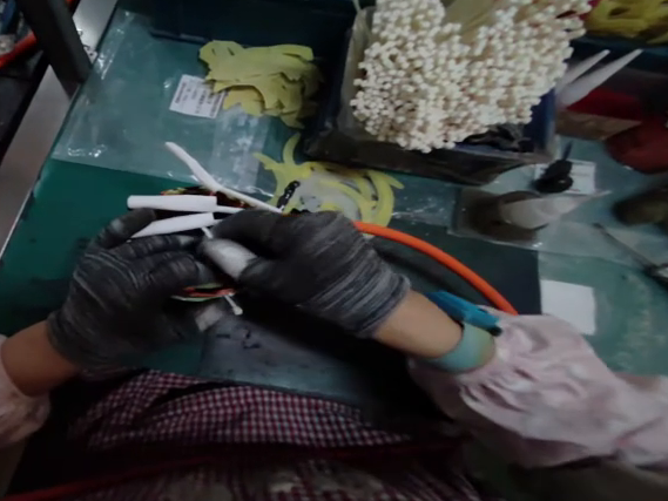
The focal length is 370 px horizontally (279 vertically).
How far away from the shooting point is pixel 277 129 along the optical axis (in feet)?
1.28

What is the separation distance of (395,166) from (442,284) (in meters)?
0.16

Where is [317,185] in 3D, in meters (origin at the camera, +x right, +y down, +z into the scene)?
(-0.017, -0.086, 0.389)

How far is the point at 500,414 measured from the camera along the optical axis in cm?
26.8

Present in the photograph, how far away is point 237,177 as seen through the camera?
0.35 metres

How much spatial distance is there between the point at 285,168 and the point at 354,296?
222 mm

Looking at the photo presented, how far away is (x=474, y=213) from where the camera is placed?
44.5 centimetres

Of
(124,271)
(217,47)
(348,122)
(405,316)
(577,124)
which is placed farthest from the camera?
(577,124)

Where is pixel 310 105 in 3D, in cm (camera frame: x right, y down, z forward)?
(-2.5, -20.5, 40.7)

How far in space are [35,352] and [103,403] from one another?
0.19m

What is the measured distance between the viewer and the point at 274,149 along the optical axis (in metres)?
0.38

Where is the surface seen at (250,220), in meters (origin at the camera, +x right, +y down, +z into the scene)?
(-0.048, -0.024, 0.216)

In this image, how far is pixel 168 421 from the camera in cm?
34.5

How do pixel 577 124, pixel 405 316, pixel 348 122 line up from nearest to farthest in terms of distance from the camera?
pixel 405 316 < pixel 348 122 < pixel 577 124

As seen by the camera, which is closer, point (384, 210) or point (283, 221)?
point (283, 221)

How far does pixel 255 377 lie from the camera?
0.32m

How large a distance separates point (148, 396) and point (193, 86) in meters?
0.45

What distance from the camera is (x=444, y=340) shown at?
0.24 m

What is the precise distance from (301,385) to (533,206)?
0.970 ft

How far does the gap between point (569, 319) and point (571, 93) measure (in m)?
0.29

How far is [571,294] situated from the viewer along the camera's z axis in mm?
469

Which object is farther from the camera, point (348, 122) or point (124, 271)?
point (348, 122)

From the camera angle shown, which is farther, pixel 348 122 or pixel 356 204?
pixel 356 204
